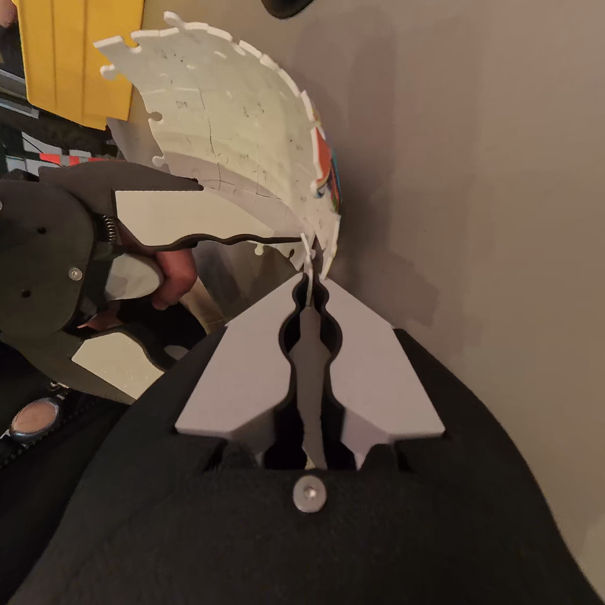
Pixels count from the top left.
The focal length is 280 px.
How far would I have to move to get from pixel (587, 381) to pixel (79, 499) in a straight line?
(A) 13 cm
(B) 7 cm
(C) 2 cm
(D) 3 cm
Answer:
A
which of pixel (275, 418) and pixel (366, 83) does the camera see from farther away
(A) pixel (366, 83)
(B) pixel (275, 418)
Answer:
A
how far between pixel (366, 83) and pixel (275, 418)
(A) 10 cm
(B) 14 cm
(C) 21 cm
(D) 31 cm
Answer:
B
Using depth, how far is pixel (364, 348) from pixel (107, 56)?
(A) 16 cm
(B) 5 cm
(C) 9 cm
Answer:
A
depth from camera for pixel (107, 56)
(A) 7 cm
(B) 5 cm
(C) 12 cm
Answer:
C
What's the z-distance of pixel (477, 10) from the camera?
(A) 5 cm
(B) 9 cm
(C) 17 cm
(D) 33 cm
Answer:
B
